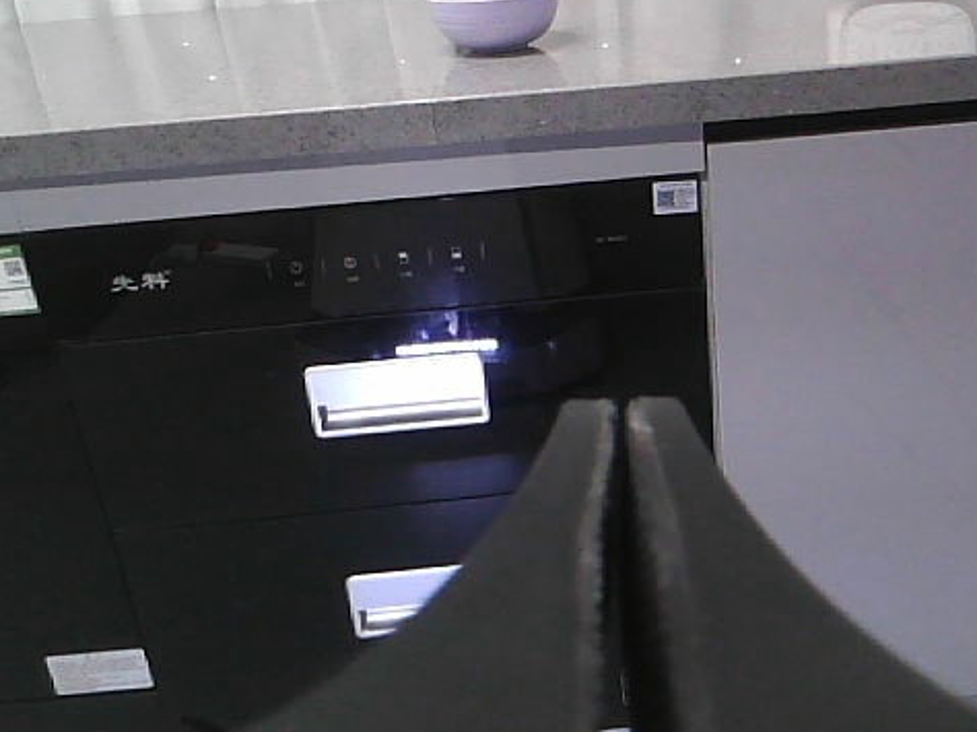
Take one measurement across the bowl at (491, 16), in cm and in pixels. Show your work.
Actual size ≈ 11.4 cm
Edges: (433, 16), (553, 16)
Apparent size = 553 - 433 = 120 px
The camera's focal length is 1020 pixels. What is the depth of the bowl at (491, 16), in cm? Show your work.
Distance = focal length · actual size / apparent size = 1020 · 11.4 / 120 = 96.9 cm
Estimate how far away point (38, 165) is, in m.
0.85
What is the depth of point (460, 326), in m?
0.94
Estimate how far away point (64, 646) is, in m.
1.04
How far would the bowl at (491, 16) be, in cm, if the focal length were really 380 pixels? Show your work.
Distance = focal length · actual size / apparent size = 380 · 11.4 / 120 = 36.1 cm
